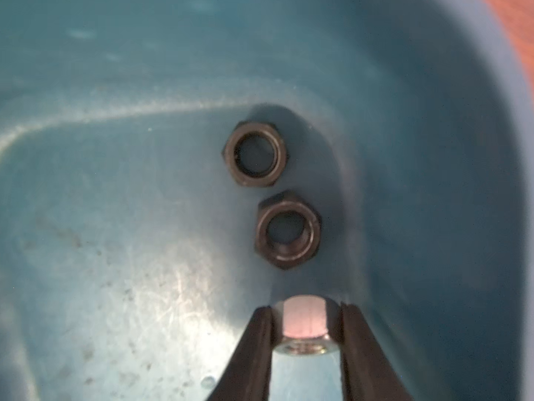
(1) Estimate the shiny silver nut at <308, 316>'s real width, not how big it looks in the image. I need it in inches. Leave out the unit.
Solution: 0.8
(2) Before I do anything, I need to know how wide the black nut at <285, 256> is. I need it in inches. Leave out the unit.
Solution: 1.0
